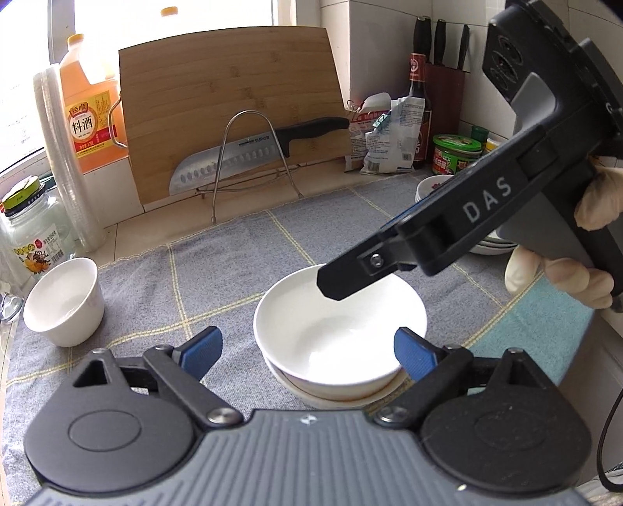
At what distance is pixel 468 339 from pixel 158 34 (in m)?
0.63

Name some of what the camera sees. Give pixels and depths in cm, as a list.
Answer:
- grey checked cloth (233, 265): 32.9 cm
- white bowl (338, 335): 22.8 cm

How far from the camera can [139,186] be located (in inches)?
13.63

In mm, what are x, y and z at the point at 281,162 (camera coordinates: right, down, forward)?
(-41, -152, 426)

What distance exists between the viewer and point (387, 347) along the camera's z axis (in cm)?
20.9

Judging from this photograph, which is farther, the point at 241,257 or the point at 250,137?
the point at 250,137

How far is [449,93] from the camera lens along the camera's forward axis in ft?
1.59

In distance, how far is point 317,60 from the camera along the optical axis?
1.339ft

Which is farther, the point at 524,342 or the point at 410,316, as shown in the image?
the point at 524,342

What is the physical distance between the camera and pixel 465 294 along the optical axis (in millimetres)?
284

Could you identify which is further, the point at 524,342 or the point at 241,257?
the point at 241,257

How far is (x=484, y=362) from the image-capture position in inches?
3.34

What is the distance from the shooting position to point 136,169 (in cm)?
33.8

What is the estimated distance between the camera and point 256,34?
0.35m

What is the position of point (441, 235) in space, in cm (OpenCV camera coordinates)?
(4.3, -0.8, 8.6)

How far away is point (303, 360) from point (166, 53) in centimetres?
44.2

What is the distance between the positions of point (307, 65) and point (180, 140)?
0.24 meters

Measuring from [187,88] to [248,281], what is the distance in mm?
293
